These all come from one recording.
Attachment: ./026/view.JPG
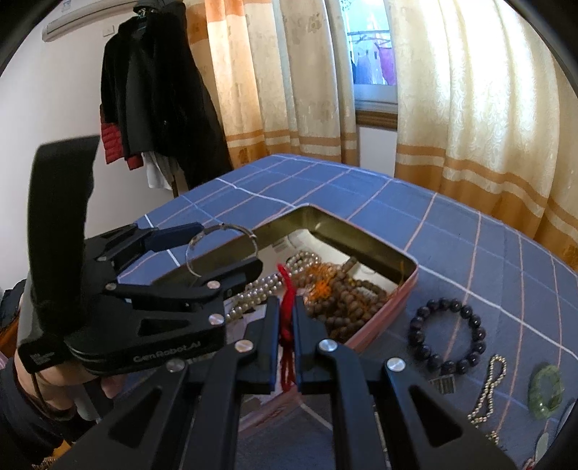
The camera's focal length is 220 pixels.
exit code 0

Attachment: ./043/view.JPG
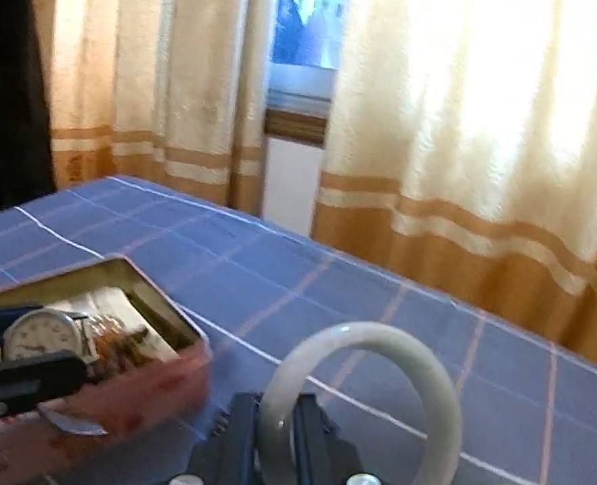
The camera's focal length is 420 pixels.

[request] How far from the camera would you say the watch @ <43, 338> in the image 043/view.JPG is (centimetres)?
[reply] 14.0
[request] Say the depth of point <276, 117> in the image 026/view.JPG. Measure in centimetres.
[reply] 85.1
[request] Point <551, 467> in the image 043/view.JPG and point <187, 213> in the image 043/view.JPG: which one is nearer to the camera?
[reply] point <551, 467> in the image 043/view.JPG
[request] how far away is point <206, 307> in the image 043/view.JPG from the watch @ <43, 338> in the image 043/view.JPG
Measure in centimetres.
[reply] 22.4
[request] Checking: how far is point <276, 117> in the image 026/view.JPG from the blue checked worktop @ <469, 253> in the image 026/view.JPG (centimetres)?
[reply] 90.1
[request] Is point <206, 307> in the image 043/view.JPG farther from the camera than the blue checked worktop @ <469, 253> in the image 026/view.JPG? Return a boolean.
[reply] True
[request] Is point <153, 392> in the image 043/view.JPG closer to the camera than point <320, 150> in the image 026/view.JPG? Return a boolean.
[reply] True
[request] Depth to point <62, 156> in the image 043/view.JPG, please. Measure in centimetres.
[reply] 106.4
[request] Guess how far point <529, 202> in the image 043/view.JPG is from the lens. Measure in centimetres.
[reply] 68.6
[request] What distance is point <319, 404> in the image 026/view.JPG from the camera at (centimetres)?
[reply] 12.7
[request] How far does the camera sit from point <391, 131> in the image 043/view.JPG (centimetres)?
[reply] 76.8
